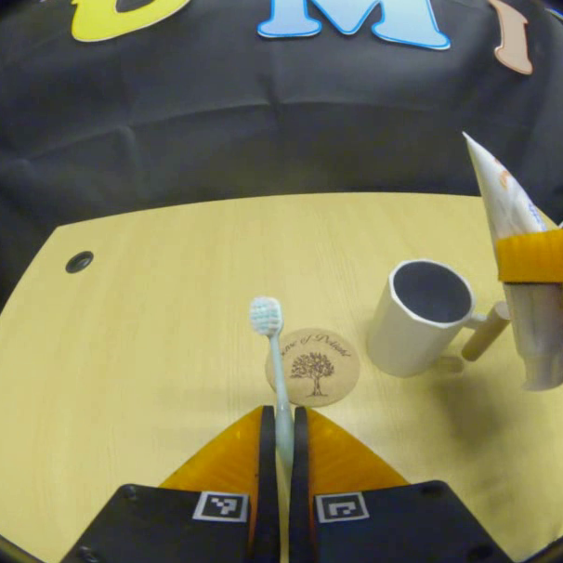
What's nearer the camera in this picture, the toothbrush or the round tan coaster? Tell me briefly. The toothbrush is nearer the lens.
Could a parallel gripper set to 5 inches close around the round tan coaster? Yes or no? yes
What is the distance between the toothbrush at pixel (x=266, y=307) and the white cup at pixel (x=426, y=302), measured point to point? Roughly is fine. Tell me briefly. Roughly 7 inches in a straight line.
